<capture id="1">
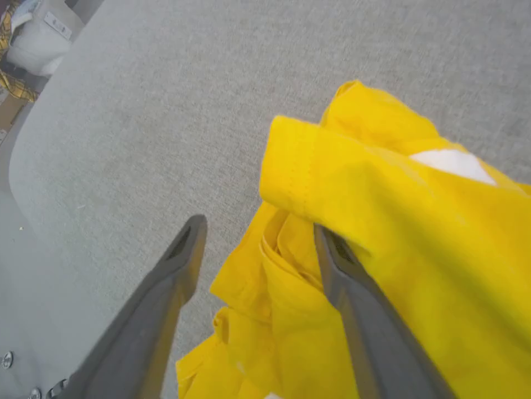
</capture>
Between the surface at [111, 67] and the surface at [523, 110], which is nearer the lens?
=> the surface at [523, 110]
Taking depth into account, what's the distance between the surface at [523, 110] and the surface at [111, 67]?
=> About 0.312 m, straight-line.
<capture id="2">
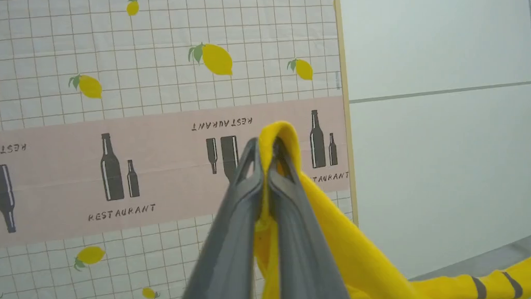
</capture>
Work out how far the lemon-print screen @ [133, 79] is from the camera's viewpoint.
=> Roughly 0.632 m.
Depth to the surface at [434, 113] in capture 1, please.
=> I'd estimate 0.127 m.
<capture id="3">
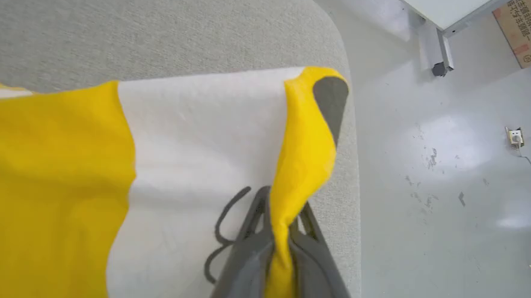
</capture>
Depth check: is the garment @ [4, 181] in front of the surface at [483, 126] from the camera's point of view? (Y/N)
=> Y
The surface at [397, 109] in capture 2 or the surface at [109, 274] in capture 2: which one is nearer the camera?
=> The surface at [109, 274] in capture 2 is closest.
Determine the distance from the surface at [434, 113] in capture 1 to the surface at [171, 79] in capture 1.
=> About 0.181 m.
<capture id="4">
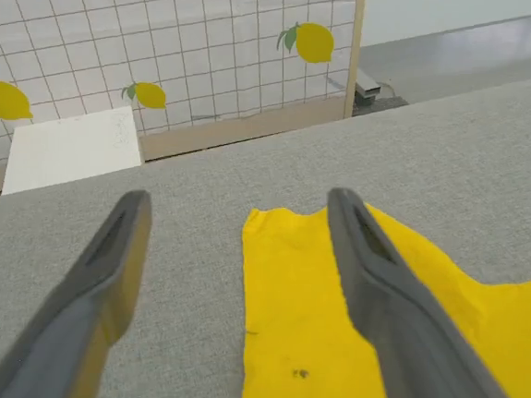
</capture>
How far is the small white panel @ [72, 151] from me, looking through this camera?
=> 0.740 m.
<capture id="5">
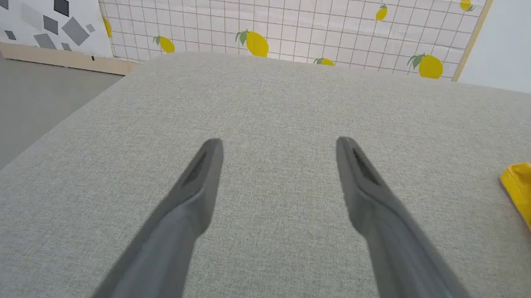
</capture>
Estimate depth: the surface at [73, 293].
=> About 0.190 m.
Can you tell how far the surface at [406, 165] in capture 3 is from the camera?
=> I'd estimate 1.010 m.
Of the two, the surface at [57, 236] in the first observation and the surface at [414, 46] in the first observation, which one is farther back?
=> That's the surface at [57, 236] in the first observation.
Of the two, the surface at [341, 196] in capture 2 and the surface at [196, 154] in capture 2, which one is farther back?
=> That would be the surface at [341, 196] in capture 2.
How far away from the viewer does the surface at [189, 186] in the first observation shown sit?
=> Maybe 0.174 m.
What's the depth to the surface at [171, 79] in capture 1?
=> 0.211 m or so.
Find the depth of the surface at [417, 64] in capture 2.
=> 1.023 m from the camera.
